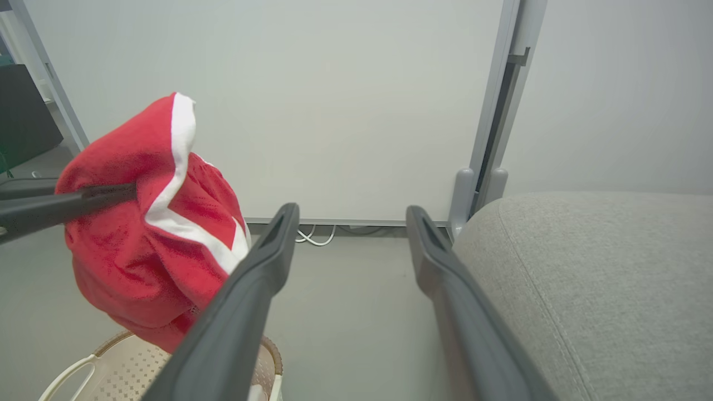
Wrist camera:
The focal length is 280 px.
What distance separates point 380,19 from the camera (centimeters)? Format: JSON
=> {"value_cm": 49.0}
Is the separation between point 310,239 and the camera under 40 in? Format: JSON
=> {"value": true}
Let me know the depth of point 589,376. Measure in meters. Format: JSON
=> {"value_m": 0.176}
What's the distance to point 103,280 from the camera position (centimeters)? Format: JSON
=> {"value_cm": 16.0}
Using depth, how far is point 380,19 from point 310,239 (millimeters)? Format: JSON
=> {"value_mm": 574}
